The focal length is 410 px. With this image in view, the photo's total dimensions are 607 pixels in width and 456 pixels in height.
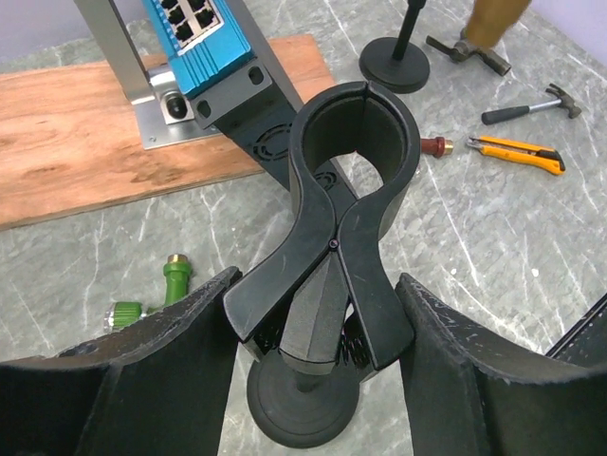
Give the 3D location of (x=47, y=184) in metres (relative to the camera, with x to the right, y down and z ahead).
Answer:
(-0.284, -0.048, 0.479)

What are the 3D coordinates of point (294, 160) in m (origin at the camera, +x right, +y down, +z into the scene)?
(-0.003, -0.022, 0.132)

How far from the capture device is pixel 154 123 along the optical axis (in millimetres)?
525

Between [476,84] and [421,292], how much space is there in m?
0.613

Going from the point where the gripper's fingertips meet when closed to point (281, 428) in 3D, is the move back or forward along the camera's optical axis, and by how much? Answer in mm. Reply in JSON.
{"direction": "forward", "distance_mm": 231}

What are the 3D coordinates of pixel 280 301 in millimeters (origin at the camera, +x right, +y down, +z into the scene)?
(-6, 20, 114)

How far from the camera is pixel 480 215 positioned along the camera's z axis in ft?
1.683

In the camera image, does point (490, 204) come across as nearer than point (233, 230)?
No

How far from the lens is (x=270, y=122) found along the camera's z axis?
255 mm

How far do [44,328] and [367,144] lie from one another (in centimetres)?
39.9

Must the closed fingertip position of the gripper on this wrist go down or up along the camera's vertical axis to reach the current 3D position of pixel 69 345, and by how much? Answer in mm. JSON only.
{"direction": "down", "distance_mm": 95}

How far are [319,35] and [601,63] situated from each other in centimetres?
52.7

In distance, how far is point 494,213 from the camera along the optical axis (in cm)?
51.5

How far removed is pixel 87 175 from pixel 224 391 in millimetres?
442

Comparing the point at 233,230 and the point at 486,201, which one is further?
the point at 486,201

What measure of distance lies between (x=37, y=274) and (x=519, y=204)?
574mm

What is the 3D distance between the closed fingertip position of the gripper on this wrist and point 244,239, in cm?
33.5

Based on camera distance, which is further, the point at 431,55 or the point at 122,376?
the point at 431,55

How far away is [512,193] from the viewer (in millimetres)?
532

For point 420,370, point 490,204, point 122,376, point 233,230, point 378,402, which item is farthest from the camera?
point 490,204

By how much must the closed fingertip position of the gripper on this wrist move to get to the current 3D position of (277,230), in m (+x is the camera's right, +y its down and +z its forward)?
(-0.036, -0.016, 0.336)

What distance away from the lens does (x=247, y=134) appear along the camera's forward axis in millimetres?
257

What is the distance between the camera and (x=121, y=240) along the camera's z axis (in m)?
0.467

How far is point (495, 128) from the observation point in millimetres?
585

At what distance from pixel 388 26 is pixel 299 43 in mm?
170

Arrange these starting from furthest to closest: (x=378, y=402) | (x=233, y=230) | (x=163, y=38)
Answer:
(x=233, y=230) → (x=378, y=402) → (x=163, y=38)

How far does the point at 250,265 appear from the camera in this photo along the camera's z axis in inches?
18.21
